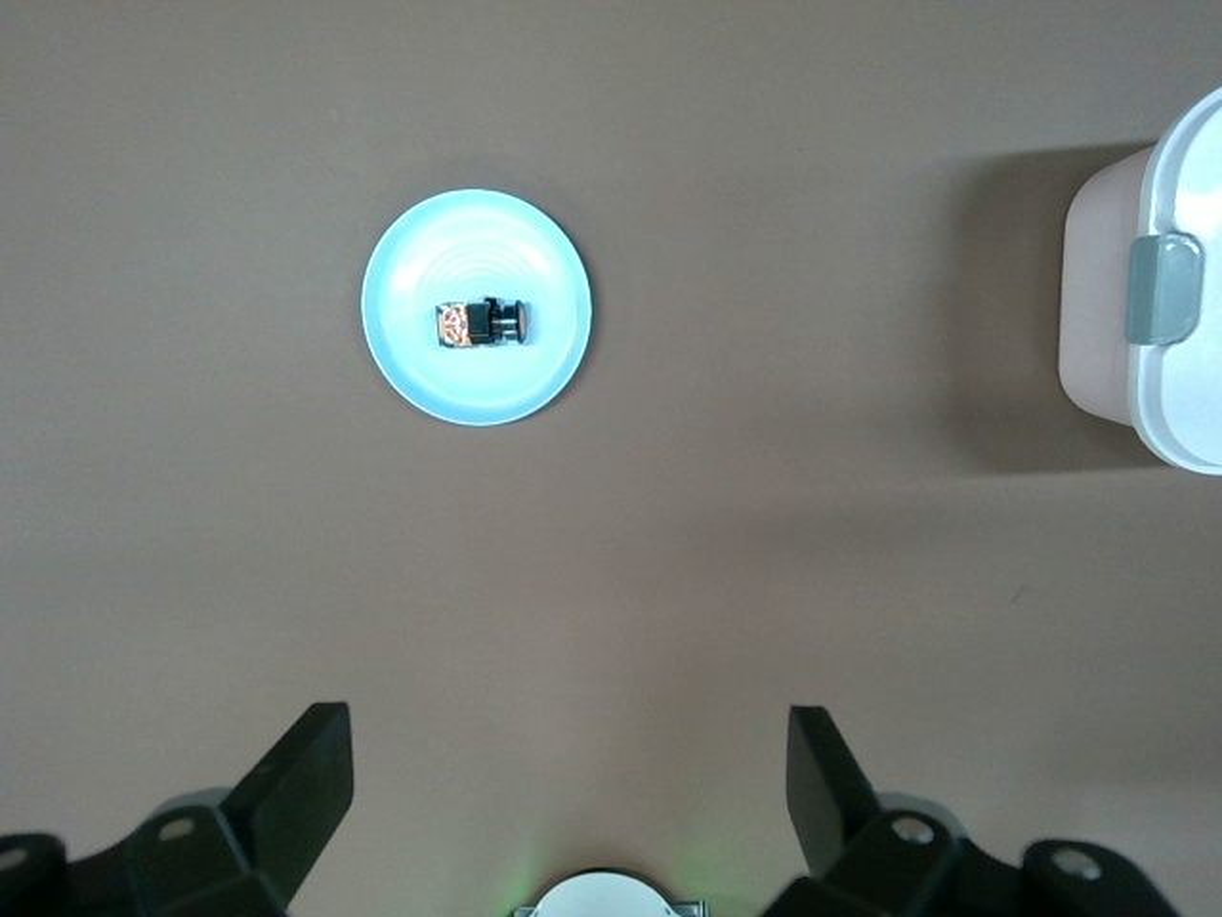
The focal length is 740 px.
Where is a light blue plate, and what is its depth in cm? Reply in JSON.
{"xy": [464, 247], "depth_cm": 59.1}
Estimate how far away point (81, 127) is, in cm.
58.9
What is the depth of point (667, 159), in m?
0.579
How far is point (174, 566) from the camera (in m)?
0.661
